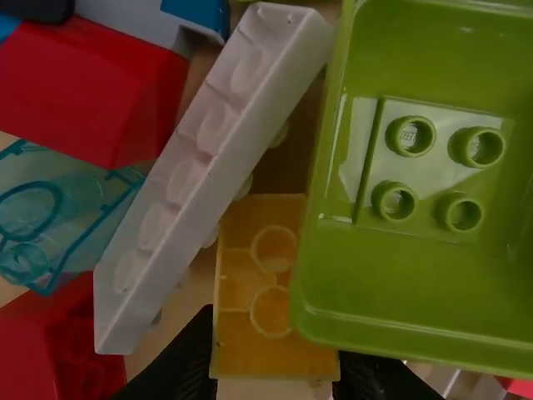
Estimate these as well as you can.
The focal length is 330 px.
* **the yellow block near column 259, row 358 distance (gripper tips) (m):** 0.016
